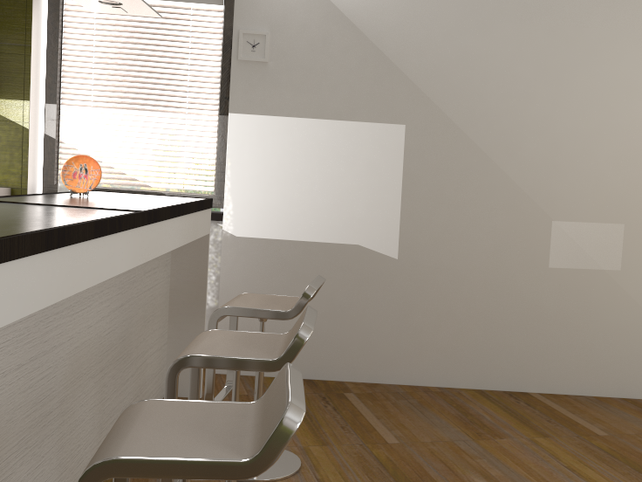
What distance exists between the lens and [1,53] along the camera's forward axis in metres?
4.94

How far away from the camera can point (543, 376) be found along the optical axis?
4.91 metres

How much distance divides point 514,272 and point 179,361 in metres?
2.99

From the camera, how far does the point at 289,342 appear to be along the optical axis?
243 centimetres

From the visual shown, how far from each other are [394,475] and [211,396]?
893 mm

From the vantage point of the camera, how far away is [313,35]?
4.77 meters

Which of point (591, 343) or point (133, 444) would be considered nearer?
point (133, 444)

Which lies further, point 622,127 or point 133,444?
point 622,127

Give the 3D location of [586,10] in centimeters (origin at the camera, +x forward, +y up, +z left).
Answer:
(471, 143, -164)

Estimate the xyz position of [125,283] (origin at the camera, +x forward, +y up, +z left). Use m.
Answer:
(3.46, -0.19, 0.86)

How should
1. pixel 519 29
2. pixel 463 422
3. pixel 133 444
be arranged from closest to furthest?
pixel 133 444 → pixel 463 422 → pixel 519 29

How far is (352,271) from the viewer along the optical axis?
4.89m

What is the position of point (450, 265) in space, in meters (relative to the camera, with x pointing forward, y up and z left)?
(4.87, -0.15, -0.82)

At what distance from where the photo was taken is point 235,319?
364 cm

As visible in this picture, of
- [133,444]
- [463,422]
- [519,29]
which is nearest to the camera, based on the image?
[133,444]

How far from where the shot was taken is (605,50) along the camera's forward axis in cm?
473

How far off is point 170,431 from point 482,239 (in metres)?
3.46

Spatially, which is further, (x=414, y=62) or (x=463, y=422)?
(x=414, y=62)

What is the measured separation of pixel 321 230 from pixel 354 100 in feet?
2.73

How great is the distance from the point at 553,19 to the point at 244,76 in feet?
6.35

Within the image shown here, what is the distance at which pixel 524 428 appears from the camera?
13.7 ft

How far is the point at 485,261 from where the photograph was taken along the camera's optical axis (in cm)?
486

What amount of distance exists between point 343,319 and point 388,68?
1591 mm
